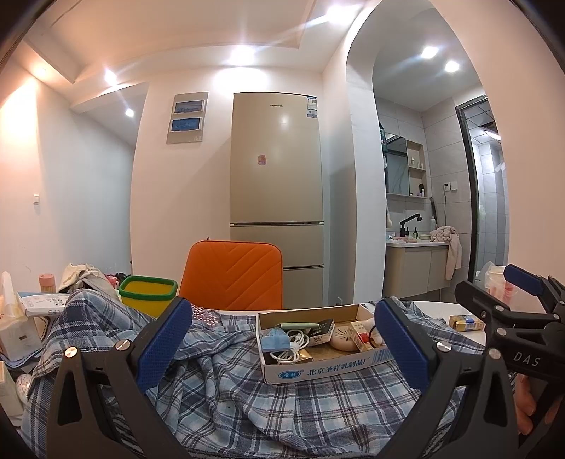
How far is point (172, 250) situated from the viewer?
5.144 ft

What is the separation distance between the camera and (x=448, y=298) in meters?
1.613

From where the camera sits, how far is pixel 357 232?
1.338m

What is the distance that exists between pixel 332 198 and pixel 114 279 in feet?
8.742

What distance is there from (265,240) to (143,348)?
110.8 cm

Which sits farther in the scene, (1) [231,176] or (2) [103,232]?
(2) [103,232]

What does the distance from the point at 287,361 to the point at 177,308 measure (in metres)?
0.227

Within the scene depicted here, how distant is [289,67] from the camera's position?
1660 millimetres

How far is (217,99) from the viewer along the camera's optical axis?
1584 millimetres

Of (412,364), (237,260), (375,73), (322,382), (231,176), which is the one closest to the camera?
(412,364)

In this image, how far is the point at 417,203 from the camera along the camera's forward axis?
189.7 centimetres

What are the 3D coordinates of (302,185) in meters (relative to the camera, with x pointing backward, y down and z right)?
(-1.198, -0.244, 0.113)

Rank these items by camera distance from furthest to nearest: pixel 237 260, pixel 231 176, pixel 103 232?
pixel 103 232, pixel 231 176, pixel 237 260

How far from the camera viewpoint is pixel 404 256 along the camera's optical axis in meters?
1.386

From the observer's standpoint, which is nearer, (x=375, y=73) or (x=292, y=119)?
(x=292, y=119)

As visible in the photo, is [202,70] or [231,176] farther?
[202,70]

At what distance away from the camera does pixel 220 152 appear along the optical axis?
160.7cm

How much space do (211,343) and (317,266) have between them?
935mm

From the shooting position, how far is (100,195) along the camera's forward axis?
2.250 metres

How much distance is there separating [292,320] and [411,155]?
7.028 ft

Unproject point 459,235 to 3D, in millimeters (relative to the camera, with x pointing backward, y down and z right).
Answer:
(-1558, 41, 1677)

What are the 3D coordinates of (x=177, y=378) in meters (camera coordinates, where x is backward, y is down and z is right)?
(-0.224, 0.207, -0.147)

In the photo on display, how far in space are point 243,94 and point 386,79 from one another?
4.707 ft
